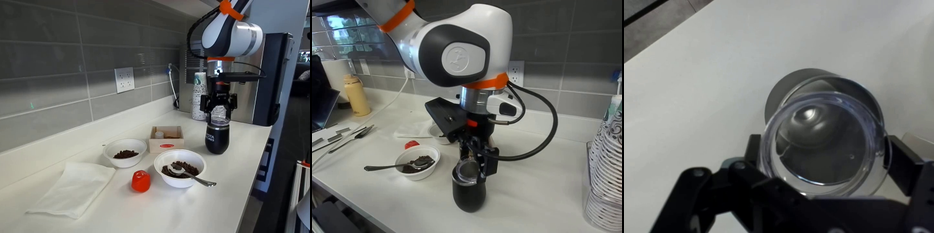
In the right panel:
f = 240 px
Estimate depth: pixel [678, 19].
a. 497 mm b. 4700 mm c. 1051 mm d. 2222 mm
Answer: c
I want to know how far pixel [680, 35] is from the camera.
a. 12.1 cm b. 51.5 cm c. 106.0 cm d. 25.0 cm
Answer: d
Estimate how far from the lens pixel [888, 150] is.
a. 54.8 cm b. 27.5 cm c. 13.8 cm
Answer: c
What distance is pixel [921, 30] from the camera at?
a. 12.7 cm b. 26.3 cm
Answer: b
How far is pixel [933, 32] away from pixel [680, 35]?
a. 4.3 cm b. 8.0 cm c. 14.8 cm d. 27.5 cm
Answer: d
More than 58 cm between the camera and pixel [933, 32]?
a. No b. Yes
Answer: a
